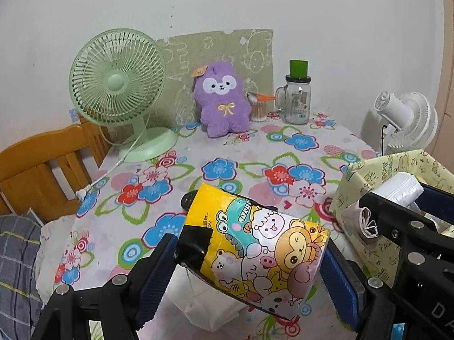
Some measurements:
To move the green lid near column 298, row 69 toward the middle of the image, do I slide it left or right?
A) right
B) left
B
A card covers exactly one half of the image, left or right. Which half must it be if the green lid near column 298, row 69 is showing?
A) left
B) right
A
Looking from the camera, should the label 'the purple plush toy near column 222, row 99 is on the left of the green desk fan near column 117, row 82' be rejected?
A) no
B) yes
B
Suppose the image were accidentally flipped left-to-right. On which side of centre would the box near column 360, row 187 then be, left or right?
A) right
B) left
B
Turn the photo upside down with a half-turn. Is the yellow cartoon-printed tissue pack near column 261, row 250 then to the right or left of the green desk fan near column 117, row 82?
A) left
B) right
A
